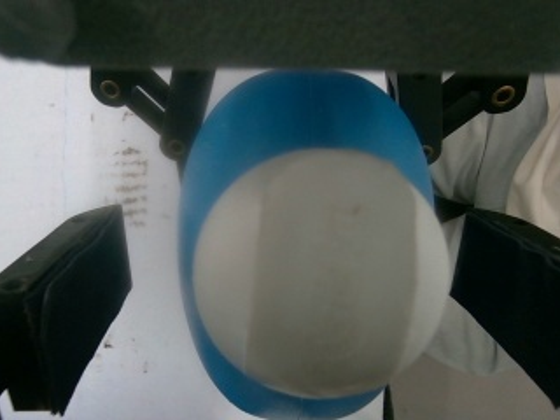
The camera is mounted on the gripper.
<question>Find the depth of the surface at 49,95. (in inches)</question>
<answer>13.2 in</answer>
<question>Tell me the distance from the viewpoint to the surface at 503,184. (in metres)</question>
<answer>0.474 m</answer>
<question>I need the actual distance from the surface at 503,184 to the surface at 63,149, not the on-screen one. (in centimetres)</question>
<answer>48.7 cm</answer>
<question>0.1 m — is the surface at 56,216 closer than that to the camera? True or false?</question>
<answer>false</answer>
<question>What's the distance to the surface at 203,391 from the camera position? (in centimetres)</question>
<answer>34.8 cm</answer>
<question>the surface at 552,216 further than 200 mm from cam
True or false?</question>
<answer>true</answer>
